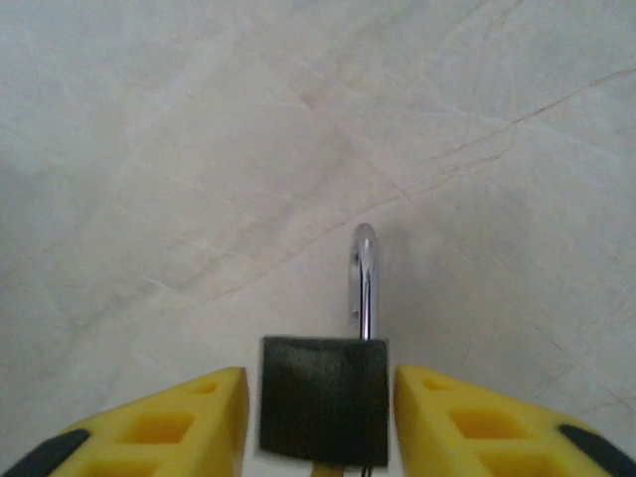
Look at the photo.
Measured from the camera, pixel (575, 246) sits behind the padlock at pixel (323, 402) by 2.3 cm.
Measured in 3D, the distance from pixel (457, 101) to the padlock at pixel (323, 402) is 9.3 cm.
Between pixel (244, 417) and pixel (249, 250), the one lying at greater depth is pixel (249, 250).
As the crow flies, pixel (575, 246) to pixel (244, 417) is 9.9 cm.
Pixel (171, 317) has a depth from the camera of 16.0 cm.
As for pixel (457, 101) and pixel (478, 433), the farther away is pixel (457, 101).
